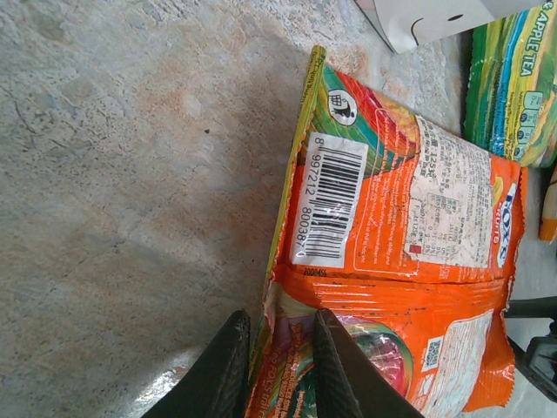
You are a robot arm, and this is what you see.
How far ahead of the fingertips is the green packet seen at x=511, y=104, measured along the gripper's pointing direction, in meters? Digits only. 0.103
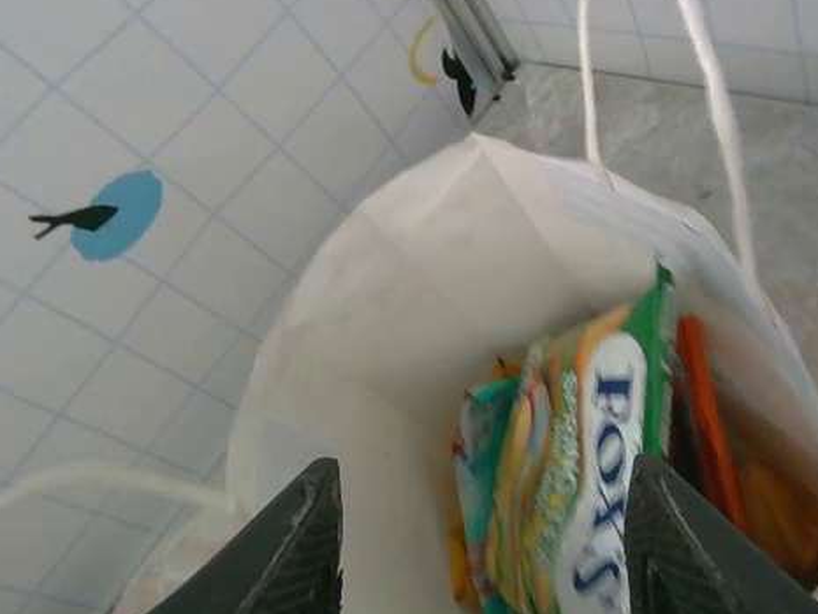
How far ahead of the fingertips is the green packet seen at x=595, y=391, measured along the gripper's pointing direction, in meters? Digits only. 0.129
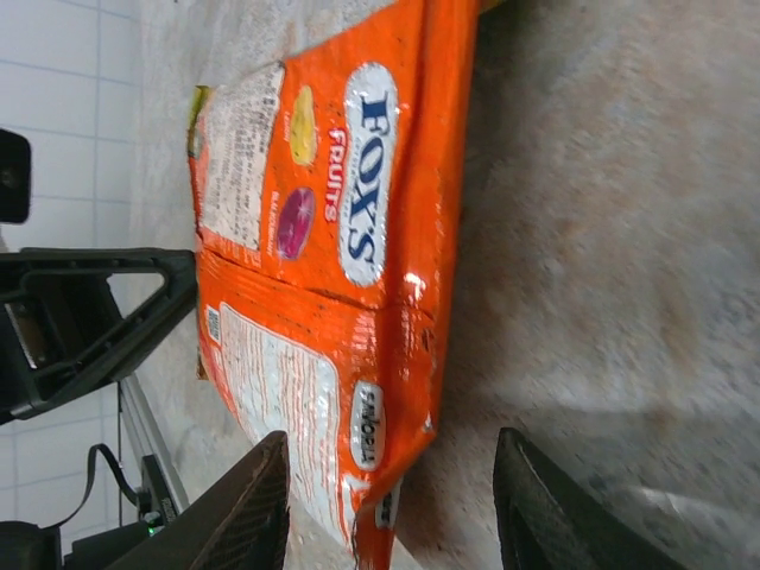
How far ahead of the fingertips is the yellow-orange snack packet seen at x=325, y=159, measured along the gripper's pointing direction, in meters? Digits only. 0.036
